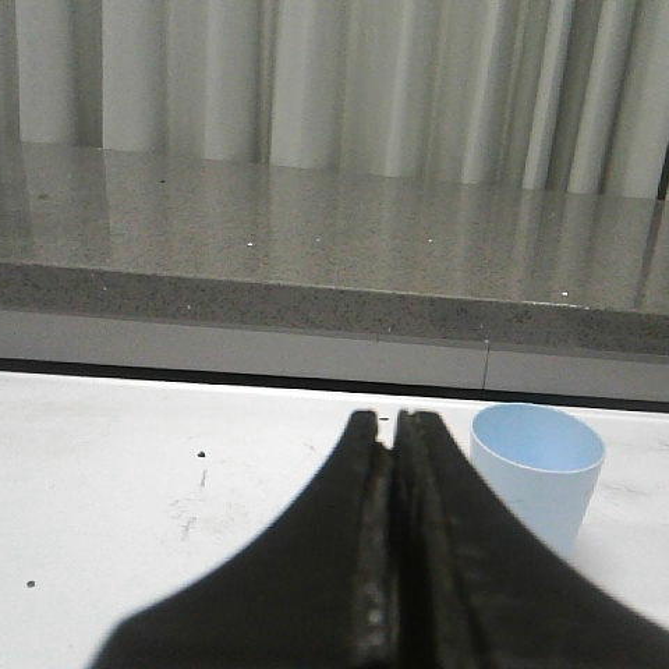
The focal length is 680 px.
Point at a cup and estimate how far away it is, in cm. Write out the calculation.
Pixel: (537, 474)
Edges: (470, 448), (592, 494)
Size in the image = √((592 - 470)² + (494 - 448)²) = 130 px
Physical size ≈ 7.0 cm
Distance from the camera = focal length × physical size / size in the image = 680 × 7.0 / 130 = 36.6 cm
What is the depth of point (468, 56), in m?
1.127
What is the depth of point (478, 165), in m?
1.169
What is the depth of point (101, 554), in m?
0.385
